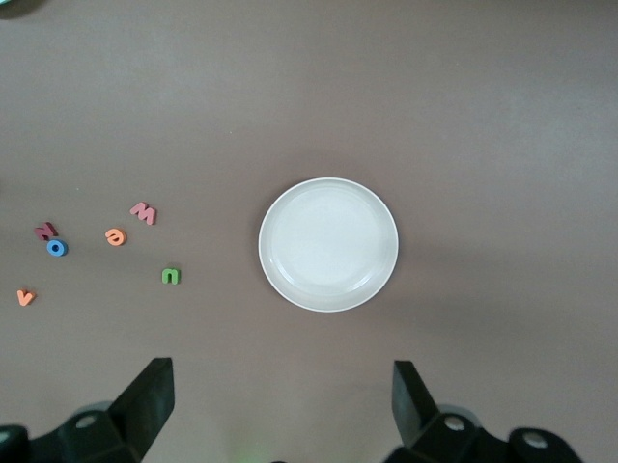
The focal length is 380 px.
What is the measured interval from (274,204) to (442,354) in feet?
1.17

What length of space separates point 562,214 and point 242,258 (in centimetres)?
47.3

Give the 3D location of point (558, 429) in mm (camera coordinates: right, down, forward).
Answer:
(410, 327, 614)

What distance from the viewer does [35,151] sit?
531 millimetres

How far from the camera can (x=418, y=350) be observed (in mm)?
591

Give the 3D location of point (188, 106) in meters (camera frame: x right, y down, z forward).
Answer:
(-0.169, -0.175, 0.513)

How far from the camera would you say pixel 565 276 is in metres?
0.56

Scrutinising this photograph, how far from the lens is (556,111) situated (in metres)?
0.51

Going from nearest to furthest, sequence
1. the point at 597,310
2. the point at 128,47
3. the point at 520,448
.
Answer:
the point at 520,448 → the point at 128,47 → the point at 597,310

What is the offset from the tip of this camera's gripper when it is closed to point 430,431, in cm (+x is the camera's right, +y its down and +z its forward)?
(4.4, -0.4, -6.1)

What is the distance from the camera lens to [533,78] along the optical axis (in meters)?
0.50

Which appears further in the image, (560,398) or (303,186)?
(560,398)

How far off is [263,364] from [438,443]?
0.54 meters

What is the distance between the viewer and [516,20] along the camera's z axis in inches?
19.01

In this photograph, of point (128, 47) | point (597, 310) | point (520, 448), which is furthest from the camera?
point (597, 310)

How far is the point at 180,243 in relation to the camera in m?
0.56

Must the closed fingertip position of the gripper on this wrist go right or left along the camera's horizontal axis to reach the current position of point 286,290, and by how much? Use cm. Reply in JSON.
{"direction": "left", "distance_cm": 2.6}

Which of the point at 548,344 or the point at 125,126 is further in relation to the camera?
the point at 548,344

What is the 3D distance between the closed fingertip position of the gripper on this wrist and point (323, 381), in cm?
48.0

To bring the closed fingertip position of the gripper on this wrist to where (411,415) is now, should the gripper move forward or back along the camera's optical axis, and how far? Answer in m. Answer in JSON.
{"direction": "back", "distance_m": 0.044}

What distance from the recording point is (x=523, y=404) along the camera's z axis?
1.994 ft

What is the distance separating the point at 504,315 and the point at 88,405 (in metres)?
0.70

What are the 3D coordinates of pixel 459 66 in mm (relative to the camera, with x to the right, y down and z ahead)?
(198, -224, 496)

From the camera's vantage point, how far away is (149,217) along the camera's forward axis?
544 millimetres

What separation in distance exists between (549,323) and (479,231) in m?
0.19

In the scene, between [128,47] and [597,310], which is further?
[597,310]

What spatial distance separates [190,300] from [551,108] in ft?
1.94
